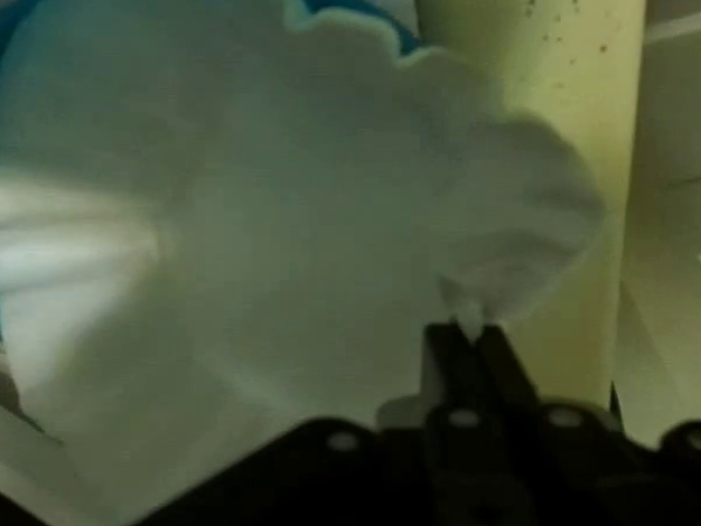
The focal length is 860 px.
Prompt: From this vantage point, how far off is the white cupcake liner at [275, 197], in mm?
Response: 192

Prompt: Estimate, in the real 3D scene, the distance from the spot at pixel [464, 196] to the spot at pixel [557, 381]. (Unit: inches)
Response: 5.8

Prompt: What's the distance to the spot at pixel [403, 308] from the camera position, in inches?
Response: 7.2

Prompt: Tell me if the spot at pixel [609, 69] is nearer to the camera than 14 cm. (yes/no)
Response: no

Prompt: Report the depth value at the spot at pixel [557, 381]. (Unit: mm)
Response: 306

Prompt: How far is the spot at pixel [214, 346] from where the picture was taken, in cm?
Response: 19.9

